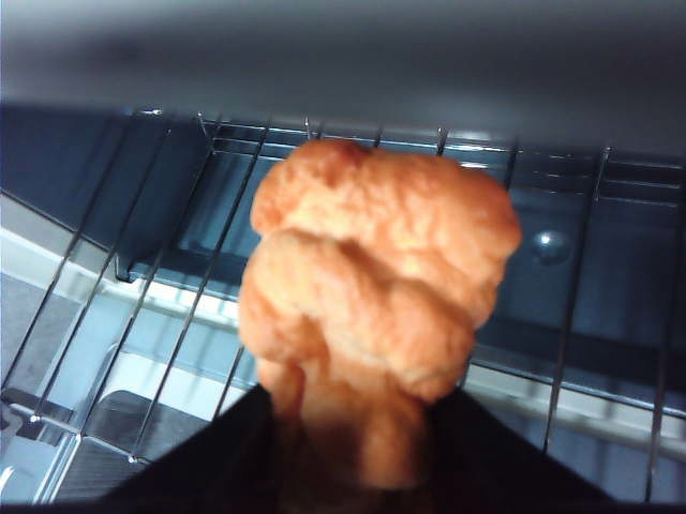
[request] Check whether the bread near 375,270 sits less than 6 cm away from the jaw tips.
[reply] yes
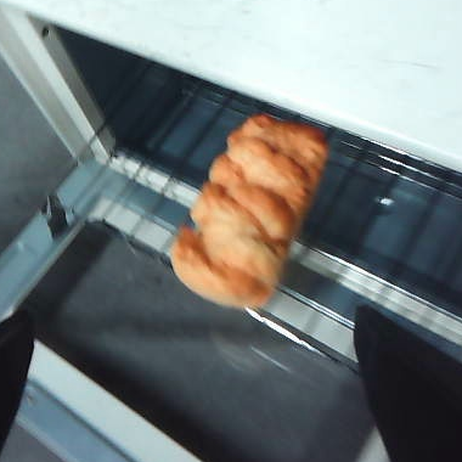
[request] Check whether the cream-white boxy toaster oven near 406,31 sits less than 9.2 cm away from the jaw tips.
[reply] no
